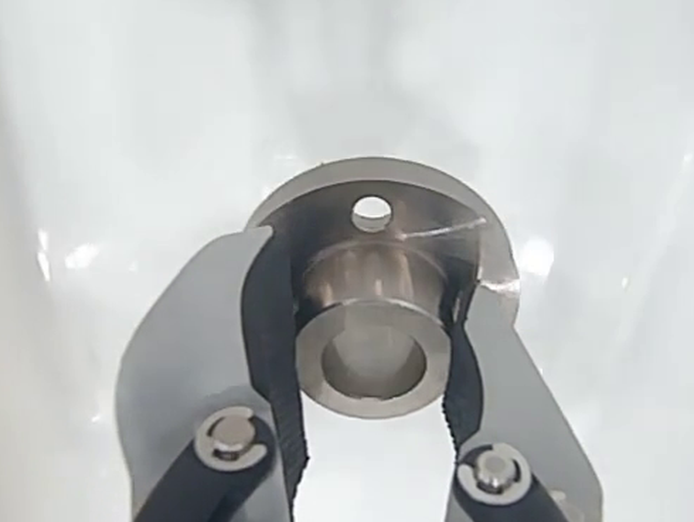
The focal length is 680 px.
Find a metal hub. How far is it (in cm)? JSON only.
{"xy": [387, 246], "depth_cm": 12.0}
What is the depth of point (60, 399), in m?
0.220
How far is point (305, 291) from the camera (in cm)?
12.3
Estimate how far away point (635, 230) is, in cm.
18.4
